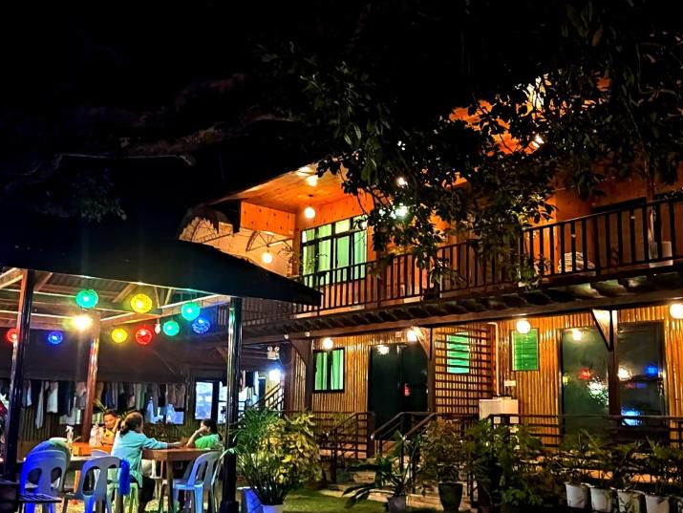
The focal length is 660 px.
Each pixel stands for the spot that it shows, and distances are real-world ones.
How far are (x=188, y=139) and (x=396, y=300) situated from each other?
1009 centimetres

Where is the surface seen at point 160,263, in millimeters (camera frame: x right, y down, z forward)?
(-2405, 94, 8832)

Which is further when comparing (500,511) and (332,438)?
(332,438)

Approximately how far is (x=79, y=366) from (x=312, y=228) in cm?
778

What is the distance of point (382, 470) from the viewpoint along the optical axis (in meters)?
10.9

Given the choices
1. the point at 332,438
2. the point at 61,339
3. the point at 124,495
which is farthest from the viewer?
the point at 61,339

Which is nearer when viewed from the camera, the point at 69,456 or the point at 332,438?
the point at 69,456

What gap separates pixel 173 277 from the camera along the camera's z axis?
884 centimetres

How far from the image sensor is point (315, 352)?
64.3ft

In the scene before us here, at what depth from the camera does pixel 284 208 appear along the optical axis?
20230 millimetres

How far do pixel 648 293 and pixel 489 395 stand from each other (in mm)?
5286

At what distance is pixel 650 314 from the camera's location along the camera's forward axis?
1271 cm

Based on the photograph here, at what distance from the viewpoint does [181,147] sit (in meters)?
5.90

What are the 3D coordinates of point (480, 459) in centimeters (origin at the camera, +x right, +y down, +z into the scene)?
(210, 307, 981)

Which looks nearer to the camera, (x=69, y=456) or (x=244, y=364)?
(x=69, y=456)

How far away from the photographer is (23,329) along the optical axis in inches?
321

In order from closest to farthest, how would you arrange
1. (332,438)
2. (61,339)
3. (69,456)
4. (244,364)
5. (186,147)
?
(186,147) → (69,456) → (332,438) → (61,339) → (244,364)

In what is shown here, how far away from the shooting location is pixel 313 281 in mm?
19063

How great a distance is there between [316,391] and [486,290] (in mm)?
7701

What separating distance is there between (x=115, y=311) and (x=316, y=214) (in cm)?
780

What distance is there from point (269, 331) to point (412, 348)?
4169 millimetres

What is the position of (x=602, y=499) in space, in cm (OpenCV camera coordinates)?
(340, 316, 836)

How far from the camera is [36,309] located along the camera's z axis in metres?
13.8
